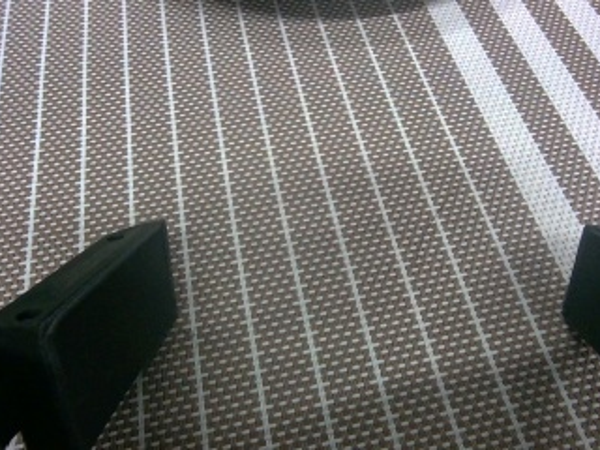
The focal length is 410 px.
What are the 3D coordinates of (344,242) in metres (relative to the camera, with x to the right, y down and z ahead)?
(0.011, 0.004, 0.101)

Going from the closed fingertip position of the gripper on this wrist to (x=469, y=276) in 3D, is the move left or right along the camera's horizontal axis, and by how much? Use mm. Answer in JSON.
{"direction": "right", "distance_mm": 23}

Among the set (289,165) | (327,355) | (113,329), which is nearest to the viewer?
(113,329)

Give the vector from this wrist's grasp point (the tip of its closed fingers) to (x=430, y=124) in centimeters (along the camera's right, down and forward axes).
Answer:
(1.9, -3.7, 0.3)

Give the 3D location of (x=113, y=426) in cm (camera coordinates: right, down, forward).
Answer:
(-3.9, 4.2, 8.7)

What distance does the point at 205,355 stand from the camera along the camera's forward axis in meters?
0.092

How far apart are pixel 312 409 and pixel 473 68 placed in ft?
0.359

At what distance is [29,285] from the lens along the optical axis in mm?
101

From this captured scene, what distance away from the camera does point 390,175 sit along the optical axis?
109 mm

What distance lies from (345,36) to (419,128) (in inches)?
1.68

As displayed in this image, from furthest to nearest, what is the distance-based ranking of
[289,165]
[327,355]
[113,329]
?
1. [289,165]
2. [327,355]
3. [113,329]

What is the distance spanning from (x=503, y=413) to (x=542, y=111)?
0.282 ft

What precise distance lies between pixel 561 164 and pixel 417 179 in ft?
0.135

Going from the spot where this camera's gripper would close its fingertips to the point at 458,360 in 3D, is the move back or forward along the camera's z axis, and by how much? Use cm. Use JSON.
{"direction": "back", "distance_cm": 2.5}

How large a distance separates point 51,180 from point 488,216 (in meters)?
0.117

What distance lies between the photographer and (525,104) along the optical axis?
11.7cm

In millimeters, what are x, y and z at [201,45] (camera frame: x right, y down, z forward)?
(-31, -58, 134)

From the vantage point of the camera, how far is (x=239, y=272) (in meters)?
0.100

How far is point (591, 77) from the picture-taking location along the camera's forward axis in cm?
12.0

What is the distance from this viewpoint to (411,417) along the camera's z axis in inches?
3.30

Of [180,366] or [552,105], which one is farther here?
[552,105]

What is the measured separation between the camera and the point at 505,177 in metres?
0.107

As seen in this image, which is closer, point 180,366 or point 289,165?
point 180,366

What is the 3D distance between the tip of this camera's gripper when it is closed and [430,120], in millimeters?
43

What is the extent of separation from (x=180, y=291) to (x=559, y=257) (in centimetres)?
9.3

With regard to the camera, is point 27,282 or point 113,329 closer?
point 113,329

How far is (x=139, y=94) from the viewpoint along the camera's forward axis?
127mm
